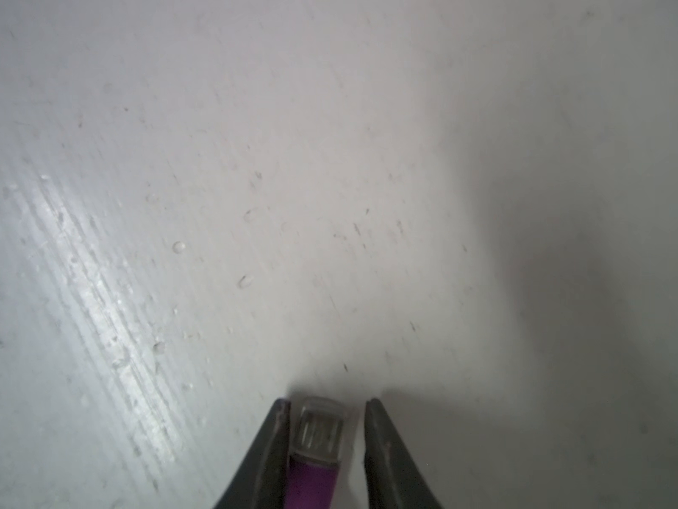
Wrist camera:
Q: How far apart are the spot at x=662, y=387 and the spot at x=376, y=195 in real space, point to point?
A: Best guess: 12.6cm.
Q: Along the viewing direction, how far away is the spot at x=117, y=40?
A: 8.6cm or so.
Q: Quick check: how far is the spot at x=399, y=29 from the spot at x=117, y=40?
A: It comes to 9.2cm.
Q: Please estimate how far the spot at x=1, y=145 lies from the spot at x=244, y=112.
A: It comes to 7.4cm.
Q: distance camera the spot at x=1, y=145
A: I'd say 8.3cm.
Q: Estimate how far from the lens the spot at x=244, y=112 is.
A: Approximately 9.1cm.
